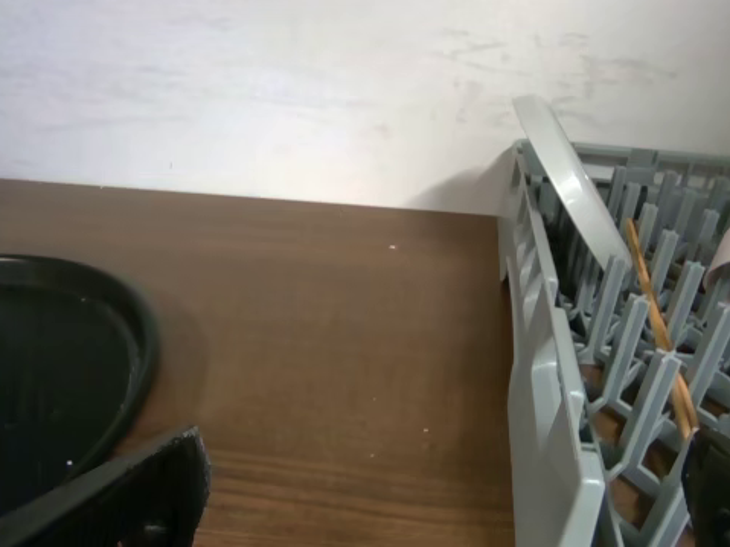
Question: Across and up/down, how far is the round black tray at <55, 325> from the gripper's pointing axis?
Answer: left by 29.9 cm; down by 12.5 cm

